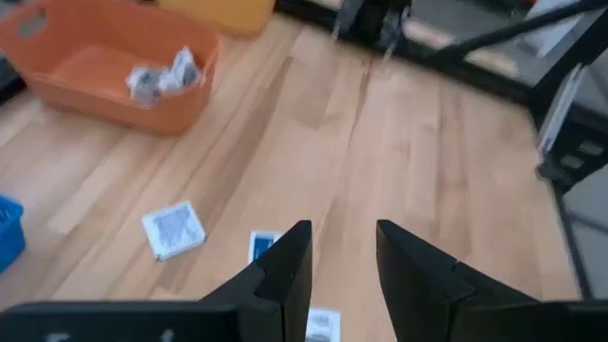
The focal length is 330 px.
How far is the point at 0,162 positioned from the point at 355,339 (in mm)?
388

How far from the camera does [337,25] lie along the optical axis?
2.039 feet

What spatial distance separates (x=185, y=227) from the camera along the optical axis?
1.106 feet

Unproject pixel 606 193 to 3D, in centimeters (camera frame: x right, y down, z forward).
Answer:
(182.4, 13.6, 191.7)

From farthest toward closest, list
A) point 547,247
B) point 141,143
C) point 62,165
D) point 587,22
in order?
point 587,22, point 547,247, point 141,143, point 62,165

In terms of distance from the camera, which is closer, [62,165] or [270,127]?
[62,165]

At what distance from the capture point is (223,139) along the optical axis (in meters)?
0.42

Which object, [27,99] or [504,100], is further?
[504,100]

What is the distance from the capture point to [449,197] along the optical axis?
44.8cm

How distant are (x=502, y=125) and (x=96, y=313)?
68.2 cm

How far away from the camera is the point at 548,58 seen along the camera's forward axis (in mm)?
3003

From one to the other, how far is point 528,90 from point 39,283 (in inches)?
32.03

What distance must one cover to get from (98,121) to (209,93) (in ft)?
0.44

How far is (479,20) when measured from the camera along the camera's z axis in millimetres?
3154

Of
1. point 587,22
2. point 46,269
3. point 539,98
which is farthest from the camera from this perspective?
point 539,98

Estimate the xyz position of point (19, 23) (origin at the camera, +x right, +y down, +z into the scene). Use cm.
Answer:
(-30.4, -15.8, 36.7)

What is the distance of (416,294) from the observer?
0.238 feet

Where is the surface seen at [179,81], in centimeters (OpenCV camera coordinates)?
(-16.3, -11.7, 44.3)

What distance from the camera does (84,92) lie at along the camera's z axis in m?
0.35

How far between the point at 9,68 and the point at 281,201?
1.138ft

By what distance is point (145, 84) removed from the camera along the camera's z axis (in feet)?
1.38

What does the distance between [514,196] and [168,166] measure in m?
0.48

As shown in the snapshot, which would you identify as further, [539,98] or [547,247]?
[539,98]
